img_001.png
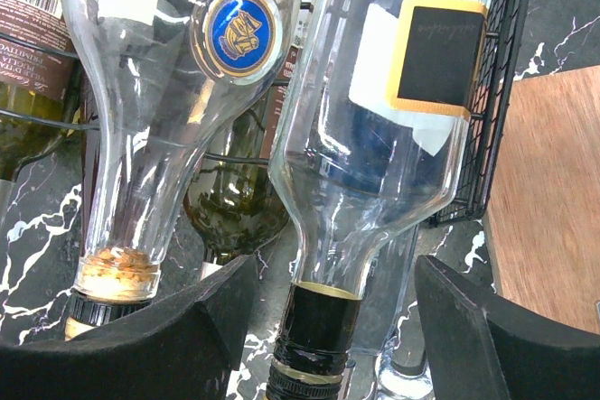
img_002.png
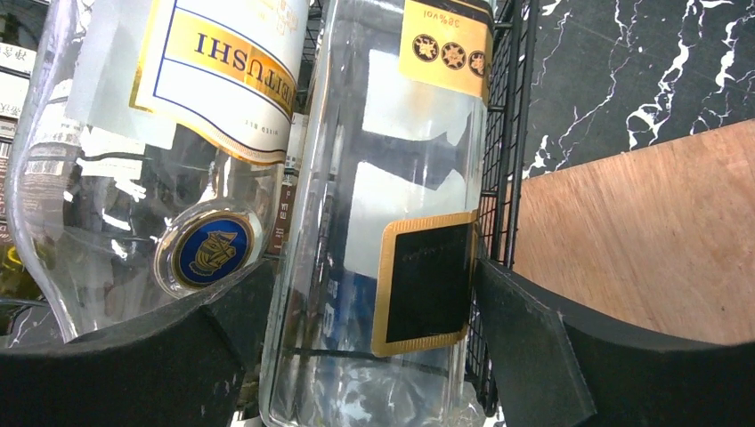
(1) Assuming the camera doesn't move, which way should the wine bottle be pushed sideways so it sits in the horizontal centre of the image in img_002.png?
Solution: Right
